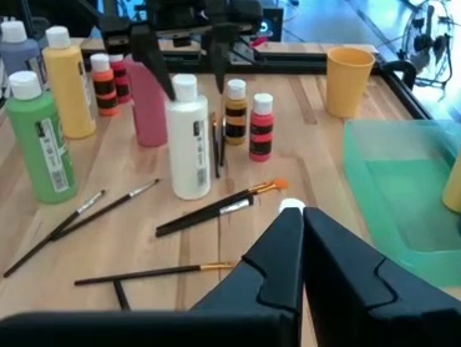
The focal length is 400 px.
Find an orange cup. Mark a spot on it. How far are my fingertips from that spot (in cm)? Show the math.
Where the fingertips would meet: at (308, 227), depth ~ 10.9 cm
Orange cup: at (351, 61), depth ~ 70.3 cm
Ahead = object depth - fingertip depth = 70.3 - 10.9 = 59.4 cm
Right of the fingertips ~ 13.5 cm
Down from the fingertips ~ -18.7 cm
Total distance = sqrt(ahead**2 + right**2 + down**2) = sqrt(59.4**2 + 13.5**2 + (-18.7)**2) = 63.7 cm
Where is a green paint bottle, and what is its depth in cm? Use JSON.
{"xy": [33, 114], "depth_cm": 43.1}
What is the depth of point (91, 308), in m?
0.390
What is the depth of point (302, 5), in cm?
402.1
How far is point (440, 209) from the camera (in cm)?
54.5
